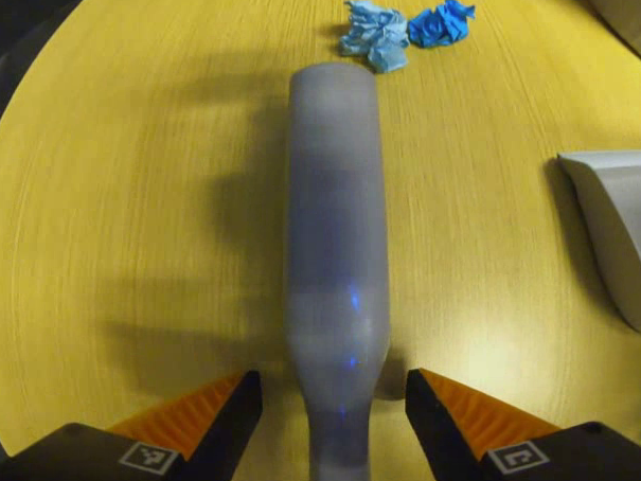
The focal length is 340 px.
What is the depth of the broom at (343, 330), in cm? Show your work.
Physical size: about 3.7 cm
Edge pixels: (284, 330), (389, 330)
Size in the image = 389 - 284 = 105 px
Distance = focal length * physical size / size in the image = 340 * 3.7 / 105 = 12.0 cm
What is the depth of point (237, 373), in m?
0.135
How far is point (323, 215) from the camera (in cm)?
11.9
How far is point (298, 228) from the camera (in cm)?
12.2
